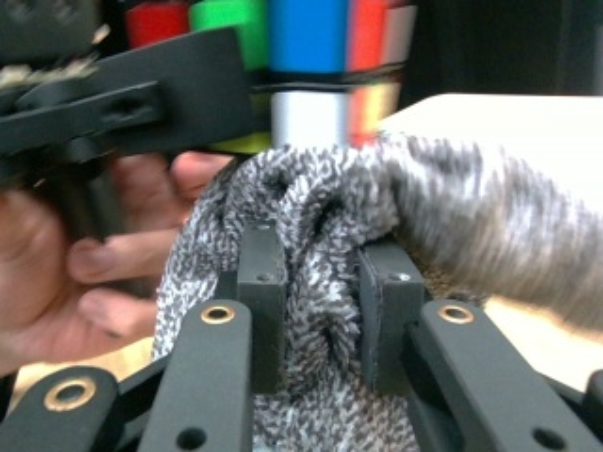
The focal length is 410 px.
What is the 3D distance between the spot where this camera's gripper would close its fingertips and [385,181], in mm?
28

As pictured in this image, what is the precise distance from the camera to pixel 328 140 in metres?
0.097

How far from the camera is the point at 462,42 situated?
50.88 inches

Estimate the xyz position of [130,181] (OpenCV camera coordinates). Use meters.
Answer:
(-0.074, -0.019, 0.173)

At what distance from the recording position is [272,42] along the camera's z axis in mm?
89

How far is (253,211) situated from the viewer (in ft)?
0.300

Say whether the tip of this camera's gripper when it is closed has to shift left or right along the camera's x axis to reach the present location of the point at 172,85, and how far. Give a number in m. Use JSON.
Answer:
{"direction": "left", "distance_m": 0.032}

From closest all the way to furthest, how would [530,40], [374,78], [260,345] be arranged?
[260,345] < [374,78] < [530,40]

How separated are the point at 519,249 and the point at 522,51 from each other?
136.6 cm

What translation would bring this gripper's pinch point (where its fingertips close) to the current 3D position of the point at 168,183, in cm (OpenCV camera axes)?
(-6.1, -2.5, 6.5)

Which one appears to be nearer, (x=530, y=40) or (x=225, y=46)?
(x=225, y=46)

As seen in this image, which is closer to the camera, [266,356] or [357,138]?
[266,356]

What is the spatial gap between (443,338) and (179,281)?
5.7cm

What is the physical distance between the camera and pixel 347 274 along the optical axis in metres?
0.088

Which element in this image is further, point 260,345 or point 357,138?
point 357,138

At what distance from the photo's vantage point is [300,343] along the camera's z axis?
3.42 inches

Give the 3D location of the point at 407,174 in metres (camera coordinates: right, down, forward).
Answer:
(0.026, -0.013, 0.100)

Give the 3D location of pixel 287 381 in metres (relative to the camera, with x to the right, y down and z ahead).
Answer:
(-0.003, 0.034, 0.089)

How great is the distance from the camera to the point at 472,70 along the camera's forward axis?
132.7 cm

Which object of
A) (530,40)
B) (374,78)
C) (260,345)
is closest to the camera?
(260,345)

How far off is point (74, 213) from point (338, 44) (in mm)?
114

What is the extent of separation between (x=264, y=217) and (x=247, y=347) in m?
0.036

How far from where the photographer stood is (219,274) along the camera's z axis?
0.303ft

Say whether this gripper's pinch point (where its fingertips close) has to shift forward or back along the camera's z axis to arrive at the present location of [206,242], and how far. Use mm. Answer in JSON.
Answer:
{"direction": "back", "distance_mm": 20}

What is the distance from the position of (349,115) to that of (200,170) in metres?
0.090

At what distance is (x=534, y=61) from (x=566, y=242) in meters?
1.365

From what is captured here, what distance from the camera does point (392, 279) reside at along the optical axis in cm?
7.6
